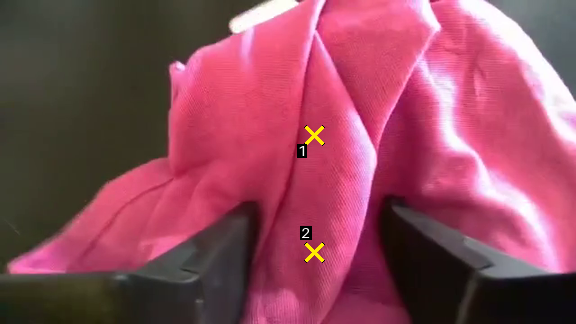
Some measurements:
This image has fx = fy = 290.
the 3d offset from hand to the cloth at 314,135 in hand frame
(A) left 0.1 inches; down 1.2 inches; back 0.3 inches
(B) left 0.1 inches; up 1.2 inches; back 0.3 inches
B
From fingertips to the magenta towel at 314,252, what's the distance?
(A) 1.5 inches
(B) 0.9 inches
B
